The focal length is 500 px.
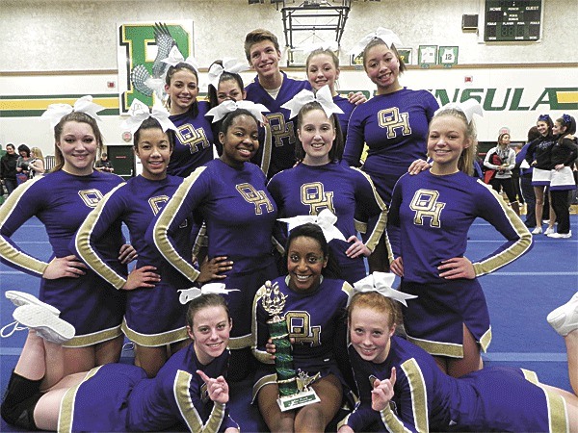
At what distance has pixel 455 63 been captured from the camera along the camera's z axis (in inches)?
569

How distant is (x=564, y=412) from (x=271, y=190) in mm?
1939

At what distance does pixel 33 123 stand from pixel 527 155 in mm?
13915

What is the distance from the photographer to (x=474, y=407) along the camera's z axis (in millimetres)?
2381

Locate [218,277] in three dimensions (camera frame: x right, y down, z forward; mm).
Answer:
(-415, 359, 2951)

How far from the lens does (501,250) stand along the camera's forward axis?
282cm

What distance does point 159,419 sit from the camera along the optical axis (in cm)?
240

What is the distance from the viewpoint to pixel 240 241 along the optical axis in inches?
117

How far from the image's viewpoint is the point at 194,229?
3.39 metres

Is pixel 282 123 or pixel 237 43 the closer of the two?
pixel 282 123

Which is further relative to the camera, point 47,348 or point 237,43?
point 237,43

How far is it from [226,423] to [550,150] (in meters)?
7.64

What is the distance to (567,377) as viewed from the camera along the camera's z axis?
3.17 metres

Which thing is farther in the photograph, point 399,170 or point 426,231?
point 399,170

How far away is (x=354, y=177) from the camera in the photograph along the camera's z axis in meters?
3.09

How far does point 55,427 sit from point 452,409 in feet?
6.47

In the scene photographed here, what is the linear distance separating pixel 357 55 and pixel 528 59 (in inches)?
505

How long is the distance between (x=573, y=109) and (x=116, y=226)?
15238 millimetres

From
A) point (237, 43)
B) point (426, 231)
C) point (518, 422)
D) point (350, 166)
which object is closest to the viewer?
point (518, 422)

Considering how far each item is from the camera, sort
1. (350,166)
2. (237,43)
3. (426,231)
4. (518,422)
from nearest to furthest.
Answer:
1. (518,422)
2. (426,231)
3. (350,166)
4. (237,43)

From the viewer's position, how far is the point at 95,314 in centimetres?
297

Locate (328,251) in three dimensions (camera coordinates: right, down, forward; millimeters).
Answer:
(214, 193, 2764)

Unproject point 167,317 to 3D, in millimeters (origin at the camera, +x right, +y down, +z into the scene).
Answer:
(-714, 590, 2949)
